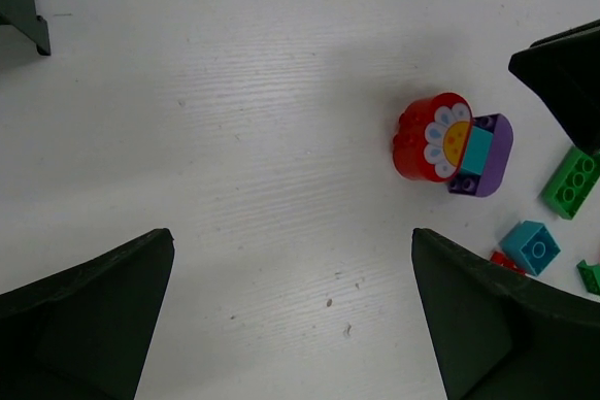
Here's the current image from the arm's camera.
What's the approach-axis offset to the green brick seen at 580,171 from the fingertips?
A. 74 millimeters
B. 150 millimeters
B
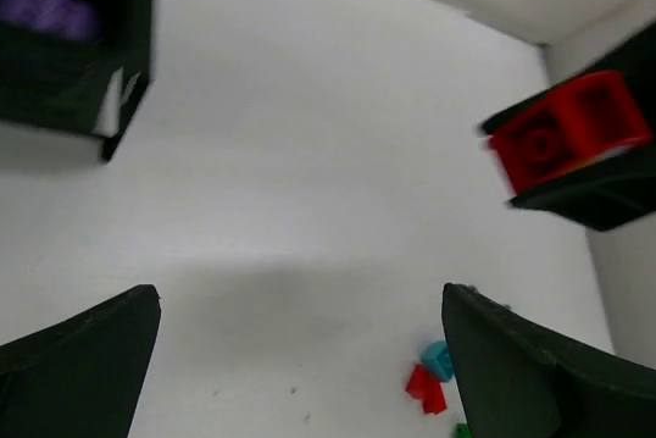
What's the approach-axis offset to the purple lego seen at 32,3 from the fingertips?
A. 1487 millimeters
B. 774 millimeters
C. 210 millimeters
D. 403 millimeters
C
